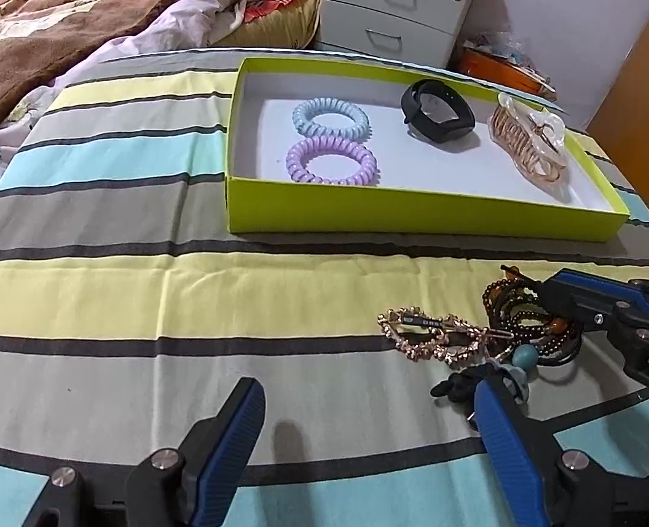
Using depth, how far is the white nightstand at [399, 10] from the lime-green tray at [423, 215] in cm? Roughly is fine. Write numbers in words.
Ninety-two centimetres.

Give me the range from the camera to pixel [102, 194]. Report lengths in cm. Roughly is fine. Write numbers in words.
Nineteen centimetres.

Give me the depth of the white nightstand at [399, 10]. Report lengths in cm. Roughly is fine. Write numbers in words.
Eighty-three centimetres.

